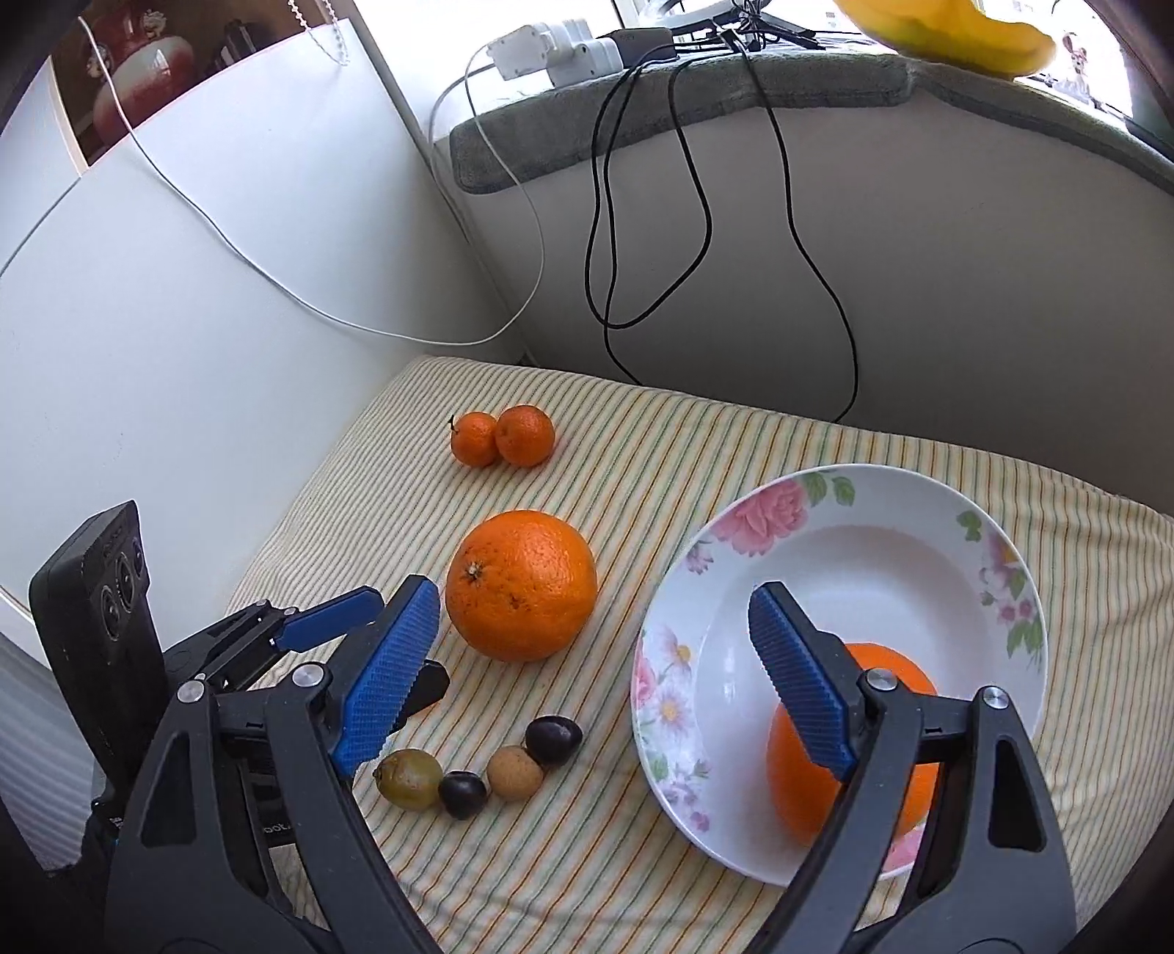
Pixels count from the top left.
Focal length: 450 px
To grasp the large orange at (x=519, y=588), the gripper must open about 6.6 centimeters.
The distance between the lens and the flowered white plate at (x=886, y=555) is 17.0 centimeters.
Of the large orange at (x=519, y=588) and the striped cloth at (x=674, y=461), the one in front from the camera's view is the large orange.
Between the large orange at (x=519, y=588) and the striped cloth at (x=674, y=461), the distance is 12.2 centimeters.
